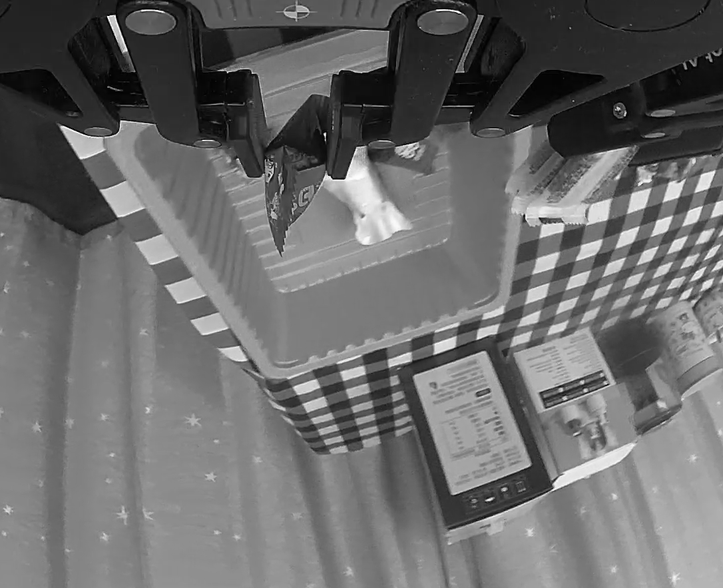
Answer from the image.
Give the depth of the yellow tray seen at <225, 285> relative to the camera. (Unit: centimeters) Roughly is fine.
Around 31 centimetres
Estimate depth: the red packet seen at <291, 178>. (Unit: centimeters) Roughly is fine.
Around 13 centimetres
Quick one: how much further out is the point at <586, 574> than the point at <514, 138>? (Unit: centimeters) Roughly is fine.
Around 51 centimetres
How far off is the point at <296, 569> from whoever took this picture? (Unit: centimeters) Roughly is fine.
Around 72 centimetres
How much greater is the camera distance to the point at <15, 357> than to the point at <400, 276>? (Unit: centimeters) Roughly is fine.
Around 40 centimetres
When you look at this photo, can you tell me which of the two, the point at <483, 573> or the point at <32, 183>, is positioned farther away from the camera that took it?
The point at <32, 183>
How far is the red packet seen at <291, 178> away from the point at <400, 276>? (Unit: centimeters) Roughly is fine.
Around 30 centimetres
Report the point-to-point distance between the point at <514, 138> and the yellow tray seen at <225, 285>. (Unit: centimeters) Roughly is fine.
Around 20 centimetres
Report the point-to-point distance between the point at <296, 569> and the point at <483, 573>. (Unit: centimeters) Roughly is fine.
Around 31 centimetres
